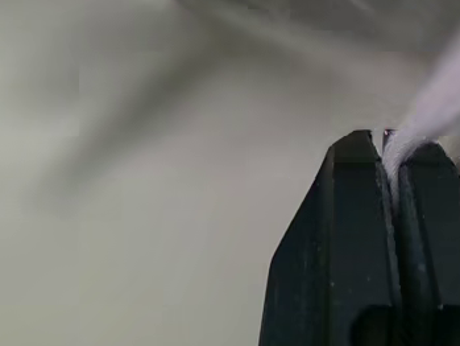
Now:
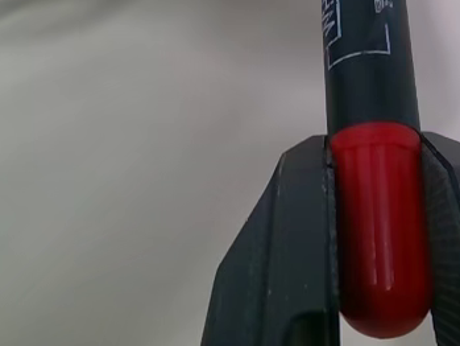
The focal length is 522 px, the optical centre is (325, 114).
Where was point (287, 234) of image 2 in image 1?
on the gripper
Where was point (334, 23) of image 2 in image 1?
moved
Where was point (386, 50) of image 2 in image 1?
moved
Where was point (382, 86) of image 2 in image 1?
moved
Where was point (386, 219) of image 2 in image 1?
moved
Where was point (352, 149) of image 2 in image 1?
on the gripper
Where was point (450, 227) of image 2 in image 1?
on the gripper
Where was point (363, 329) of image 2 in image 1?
on the gripper
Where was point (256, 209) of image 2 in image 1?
on the gripper
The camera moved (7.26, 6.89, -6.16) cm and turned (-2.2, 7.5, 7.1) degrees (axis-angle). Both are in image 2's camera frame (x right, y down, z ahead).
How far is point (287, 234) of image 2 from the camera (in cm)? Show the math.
Match in image 1: it moves with the camera, so can't triangulate
Estimated depth: about 6.6 cm
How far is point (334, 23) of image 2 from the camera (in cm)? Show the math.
Match in image 1: it moved, so can't triangulate
Estimated depth: about 10.5 cm
